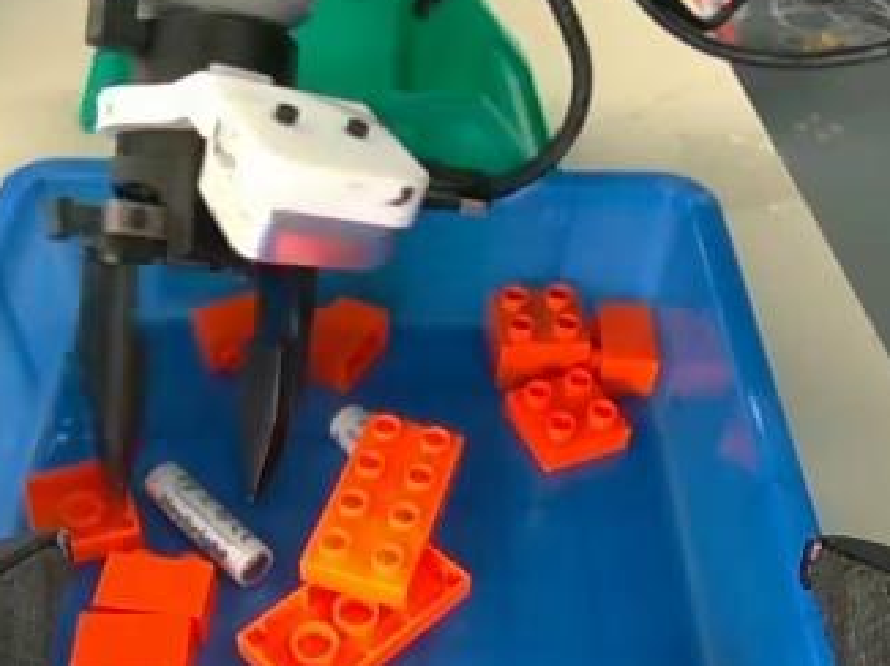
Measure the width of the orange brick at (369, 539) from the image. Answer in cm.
2.8cm
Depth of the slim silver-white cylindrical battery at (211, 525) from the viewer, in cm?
30.5cm
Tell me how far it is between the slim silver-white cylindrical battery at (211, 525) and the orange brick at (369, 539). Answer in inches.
1.8in
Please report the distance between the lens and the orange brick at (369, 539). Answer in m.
0.293m
